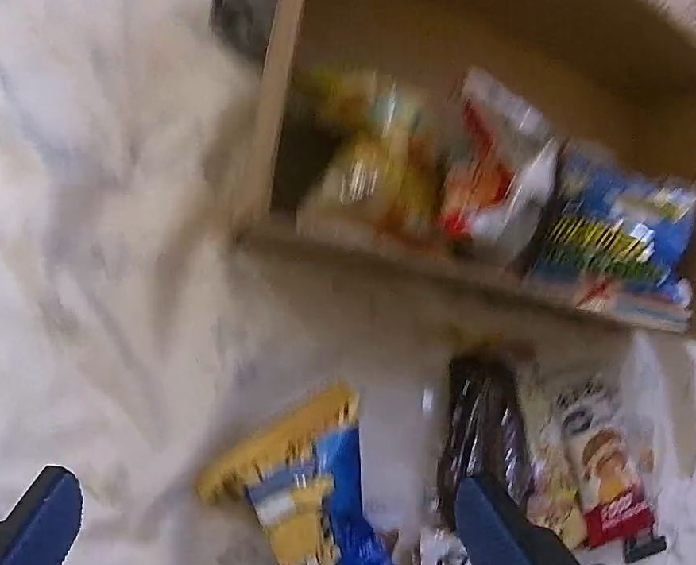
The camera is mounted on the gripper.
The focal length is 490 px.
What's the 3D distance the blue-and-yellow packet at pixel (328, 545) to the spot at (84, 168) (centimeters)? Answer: 20.8 centimeters
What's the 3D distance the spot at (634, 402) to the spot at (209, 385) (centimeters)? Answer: 26.9 centimeters
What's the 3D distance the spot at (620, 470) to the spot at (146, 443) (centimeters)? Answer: 23.8 centimeters
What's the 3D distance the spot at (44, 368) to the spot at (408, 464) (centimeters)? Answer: 16.9 centimeters
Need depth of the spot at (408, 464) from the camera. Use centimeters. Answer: 21.5 centimeters
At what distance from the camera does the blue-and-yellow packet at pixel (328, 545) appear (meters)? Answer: 0.148 meters
